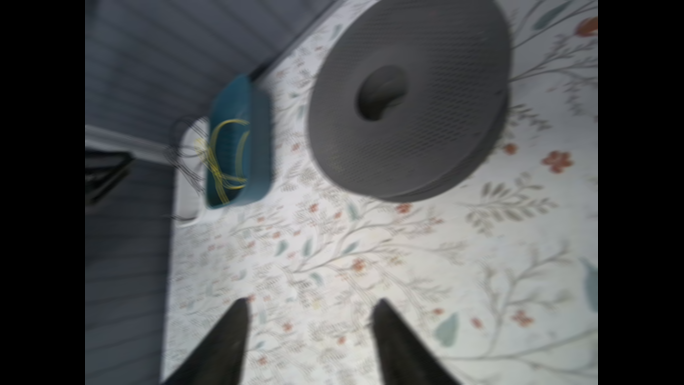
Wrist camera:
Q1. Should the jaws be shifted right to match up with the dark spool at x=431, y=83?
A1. yes

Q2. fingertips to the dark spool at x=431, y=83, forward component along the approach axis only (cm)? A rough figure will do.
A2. approximately 14 cm

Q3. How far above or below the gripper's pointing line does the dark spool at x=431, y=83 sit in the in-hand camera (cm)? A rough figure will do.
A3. up: 8 cm

